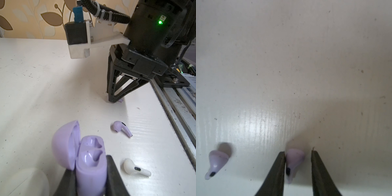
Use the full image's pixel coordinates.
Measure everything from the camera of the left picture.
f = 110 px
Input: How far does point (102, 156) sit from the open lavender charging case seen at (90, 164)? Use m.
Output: 0.009 metres
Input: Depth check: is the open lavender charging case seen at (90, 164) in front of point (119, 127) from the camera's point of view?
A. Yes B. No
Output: A
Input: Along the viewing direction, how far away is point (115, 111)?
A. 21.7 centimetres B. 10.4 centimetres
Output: A
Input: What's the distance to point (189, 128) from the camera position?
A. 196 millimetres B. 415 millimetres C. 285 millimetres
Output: A
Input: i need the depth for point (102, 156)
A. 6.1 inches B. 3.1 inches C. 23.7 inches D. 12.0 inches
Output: B
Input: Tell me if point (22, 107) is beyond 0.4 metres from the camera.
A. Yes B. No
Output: B
